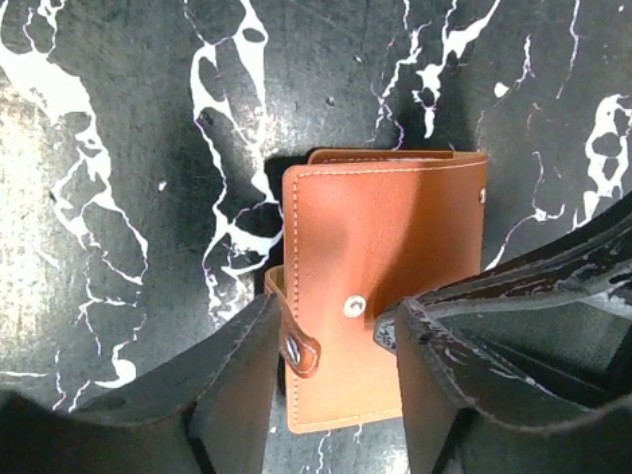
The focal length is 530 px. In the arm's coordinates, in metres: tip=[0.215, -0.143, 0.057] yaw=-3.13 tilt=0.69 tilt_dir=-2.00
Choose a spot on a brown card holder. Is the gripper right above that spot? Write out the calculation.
Brown card holder: at (383, 226)
Spot straight below the gripper: (304, 272)
Offset right in the picture ≈ 0.028 m
Offset up in the picture ≈ 0.014 m
Picture right, in the arm's axes = (cos(yaw), sin(yaw)) = (cos(-3.13), sin(-3.13)) = (-1.000, -0.012)
Picture up, in the arm's axes = (-sin(yaw), cos(yaw)) = (0.012, -1.000)
Move = offset right · picture right + offset up · picture up = 0.028 · (-1.000, -0.012) + 0.014 · (0.012, -1.000) = (-0.028, -0.014) m
Target = tip + move = (0.215, -0.143) + (-0.028, -0.014) = (0.187, -0.157) m
Distance to move = √((-0.028)² + (-0.014)²) = 0.031 m
Lined up (within 0.02 m)? 0.031 ≥ 0.02, so no
